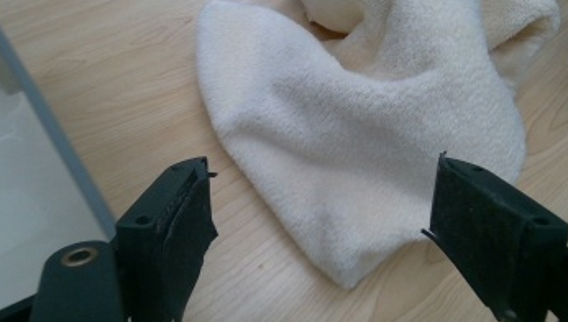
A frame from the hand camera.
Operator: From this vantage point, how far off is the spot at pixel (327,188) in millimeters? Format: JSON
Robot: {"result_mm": 208}
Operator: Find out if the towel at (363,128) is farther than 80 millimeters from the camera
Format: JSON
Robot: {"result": true}
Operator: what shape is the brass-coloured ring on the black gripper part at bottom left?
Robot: round
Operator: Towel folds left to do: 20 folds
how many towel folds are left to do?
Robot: There are 20 folds left to do.
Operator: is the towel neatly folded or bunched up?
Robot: bunched up
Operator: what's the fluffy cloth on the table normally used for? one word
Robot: drying
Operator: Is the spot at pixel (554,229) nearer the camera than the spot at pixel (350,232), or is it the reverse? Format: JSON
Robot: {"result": "spot at pixel (554,229)"}
